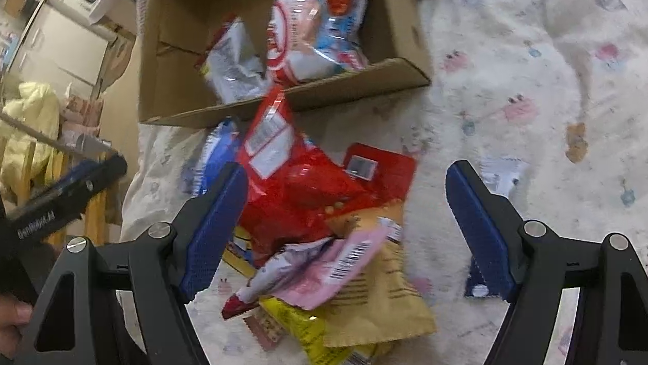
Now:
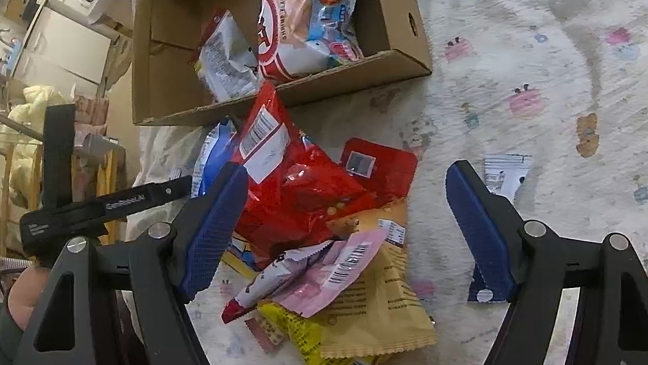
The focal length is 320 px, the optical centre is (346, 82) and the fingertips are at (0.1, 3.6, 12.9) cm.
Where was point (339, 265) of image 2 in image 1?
[340, 261]
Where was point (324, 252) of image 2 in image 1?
[325, 249]
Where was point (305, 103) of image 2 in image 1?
[309, 109]
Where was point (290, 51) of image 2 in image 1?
[300, 57]
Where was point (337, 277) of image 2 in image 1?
[338, 273]
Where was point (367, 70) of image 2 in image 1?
[372, 78]
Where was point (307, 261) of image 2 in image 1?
[308, 255]
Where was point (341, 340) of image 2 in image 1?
[343, 330]
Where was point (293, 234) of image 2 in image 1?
[294, 231]
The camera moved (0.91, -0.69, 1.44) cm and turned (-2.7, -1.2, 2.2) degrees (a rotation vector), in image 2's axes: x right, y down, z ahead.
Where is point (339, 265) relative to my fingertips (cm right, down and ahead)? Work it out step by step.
In image 1: (340, 261)
Lens distortion: too large to triangulate
Depth by eye ≈ 13.6 cm
Right of the camera ≈ -0.3 cm
Down from the camera ≈ 8.8 cm
Offset = (right, down, depth) - fingertips = (-0.3, 8.8, 13.6) - (0.1, 3.6, 12.9) = (-0.4, 5.2, 0.7) cm
Would closing now pinch that exact spot? no
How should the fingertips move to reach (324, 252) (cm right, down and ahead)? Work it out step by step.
In image 1: (325, 249)
Lens distortion: too large to triangulate
Depth by eye ≈ 18.8 cm
Right of the camera ≈ -1.4 cm
Down from the camera ≈ 11.1 cm
Offset = (right, down, depth) - fingertips = (-1.4, 11.1, 18.8) - (0.1, 3.6, 12.9) = (-1.5, 7.5, 5.9) cm
Would closing now pinch that exact spot? no
